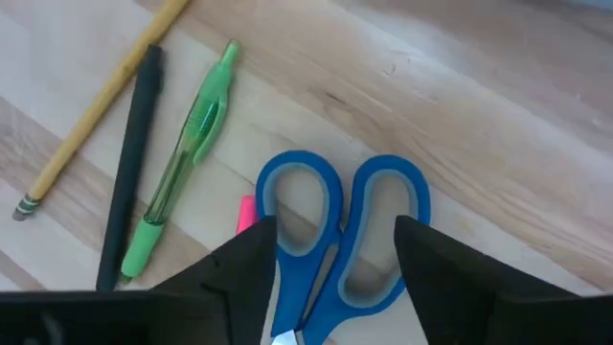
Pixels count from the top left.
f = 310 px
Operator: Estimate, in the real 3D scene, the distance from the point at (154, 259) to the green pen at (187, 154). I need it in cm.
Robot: My estimate is 6.4 cm.
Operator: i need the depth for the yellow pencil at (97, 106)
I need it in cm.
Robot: Around 16.6 cm.
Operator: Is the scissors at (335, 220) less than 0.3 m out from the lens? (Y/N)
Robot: Y.
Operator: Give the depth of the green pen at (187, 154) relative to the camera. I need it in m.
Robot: Approximately 0.153 m.
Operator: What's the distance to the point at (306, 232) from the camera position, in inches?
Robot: Its depth is about 5.8 in.
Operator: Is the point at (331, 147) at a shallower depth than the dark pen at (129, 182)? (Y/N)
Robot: Y.
